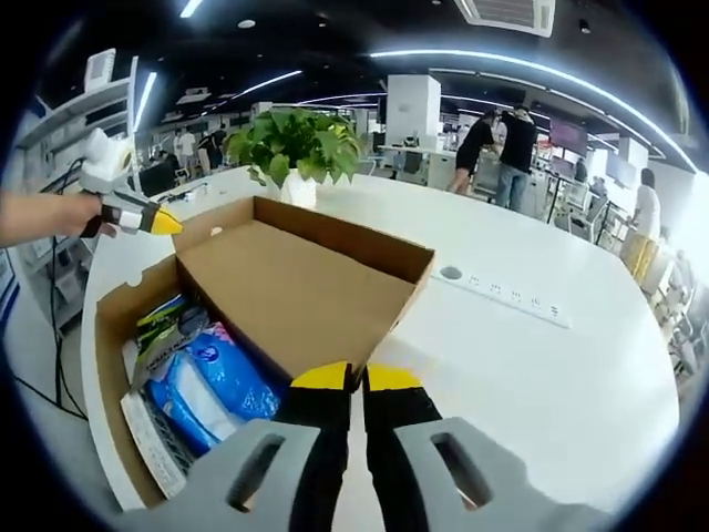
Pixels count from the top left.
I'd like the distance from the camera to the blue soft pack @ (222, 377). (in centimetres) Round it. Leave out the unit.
14
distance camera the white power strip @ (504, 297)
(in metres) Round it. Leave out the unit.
0.33
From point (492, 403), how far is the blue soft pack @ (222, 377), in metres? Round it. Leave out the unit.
0.26
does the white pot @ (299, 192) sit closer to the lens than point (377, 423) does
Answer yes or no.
no
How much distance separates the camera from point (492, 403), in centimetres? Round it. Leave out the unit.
18
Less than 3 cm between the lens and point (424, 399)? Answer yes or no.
no
